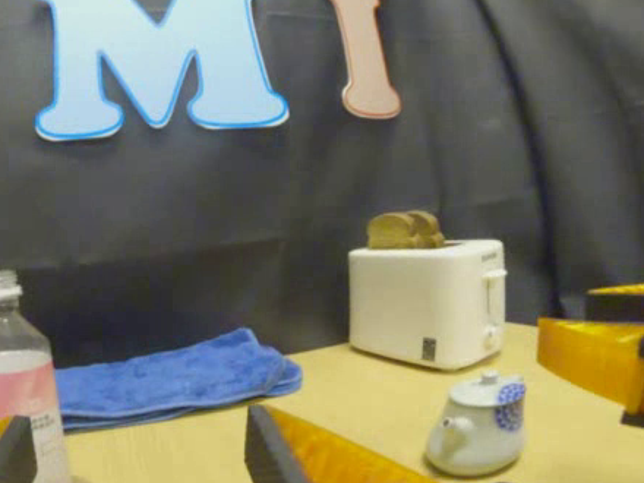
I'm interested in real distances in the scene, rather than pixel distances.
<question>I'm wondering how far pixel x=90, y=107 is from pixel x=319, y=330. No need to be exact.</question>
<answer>Roughly 524 millimeters</answer>
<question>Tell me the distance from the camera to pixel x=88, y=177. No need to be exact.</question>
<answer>Roughly 562 millimeters</answer>
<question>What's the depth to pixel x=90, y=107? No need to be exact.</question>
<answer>Roughly 557 millimeters</answer>
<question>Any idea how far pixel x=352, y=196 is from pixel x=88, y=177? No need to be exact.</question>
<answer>Roughly 424 millimeters</answer>
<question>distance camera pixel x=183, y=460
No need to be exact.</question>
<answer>Roughly 368 millimeters</answer>
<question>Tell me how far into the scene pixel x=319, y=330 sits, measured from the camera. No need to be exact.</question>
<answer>Roughly 756 millimeters</answer>
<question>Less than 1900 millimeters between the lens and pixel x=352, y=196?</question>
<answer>Yes</answer>
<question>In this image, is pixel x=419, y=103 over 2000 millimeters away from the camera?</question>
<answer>No</answer>
